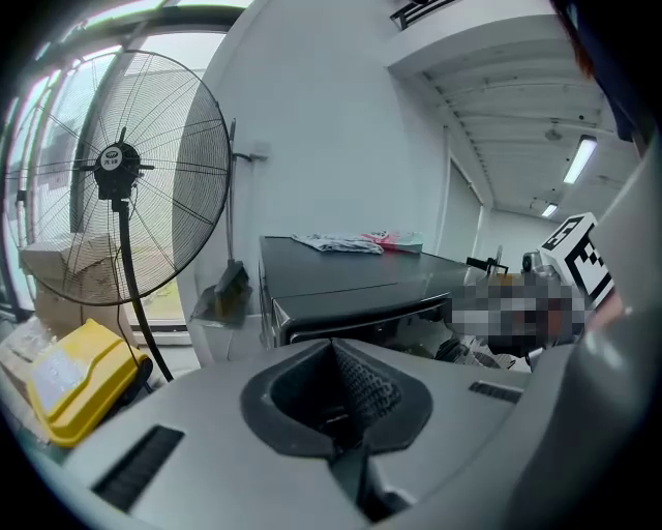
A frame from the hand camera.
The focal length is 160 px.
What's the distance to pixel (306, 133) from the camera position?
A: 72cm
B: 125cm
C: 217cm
A
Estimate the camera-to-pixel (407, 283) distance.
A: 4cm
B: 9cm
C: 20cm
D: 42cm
C
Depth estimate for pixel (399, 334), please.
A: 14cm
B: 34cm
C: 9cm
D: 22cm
A
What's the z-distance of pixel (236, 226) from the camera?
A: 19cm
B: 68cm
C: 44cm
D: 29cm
B
